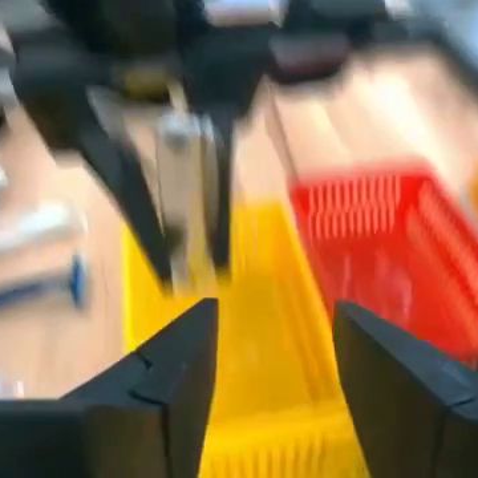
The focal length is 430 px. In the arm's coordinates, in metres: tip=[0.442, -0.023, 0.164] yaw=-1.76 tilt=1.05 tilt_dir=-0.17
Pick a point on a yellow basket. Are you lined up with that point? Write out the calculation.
Yellow basket: pixel (280, 433)
Where the gripper would land if lowered straight down: (273, 448)
Error right in the image ≈ 0.003 m
Error up in the image ≈ 0.006 m
Image right, in the arm's axes = (cos(yaw), sin(yaw)) = (cos(-1.76), sin(-1.76)) = (-0.188, -0.982)
Image up, in the arm's axes = (-sin(yaw), cos(yaw)) = (0.982, -0.188)
Move = error right × image right + error up × image up = 0.003 × (-0.188, -0.982) + 0.006 × (0.982, -0.188) = (0.005, -0.004) m
Goal = tip + move = (0.442, -0.023) + (0.005, -0.004) = (0.447, -0.027) m
Length of the move = √(0.005² + (-0.004)²) = 0.006 m
Lined up (within 0.02 m)? 0.006 < 0.02, so yes
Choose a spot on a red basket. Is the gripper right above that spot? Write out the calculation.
Red basket: pixel (401, 260)
Where the gripper would land if lowered straight down: (273, 448)
Error right in the image ≈ 0.108 m
Error up in the image ≈ 0.150 m
Image right, in the arm's axes = (cos(yaw), sin(yaw)) = (cos(-1.76), sin(-1.76)) = (-0.188, -0.982)
Image up, in the arm's axes = (-sin(yaw), cos(yaw)) = (0.982, -0.188)
Move = error right × image right + error up × image up = 0.108 × (-0.188, -0.982) + 0.150 × (0.982, -0.188) = (0.127, -0.134) m
Goal = tip + move = (0.442, -0.023) + (0.127, -0.134) = (0.569, -0.157) m
Length of the move = √(0.127² + (-0.134)²) = 0.185 m
Lined up (within 0.02 m)? 0.185 ≥ 0.02, so no
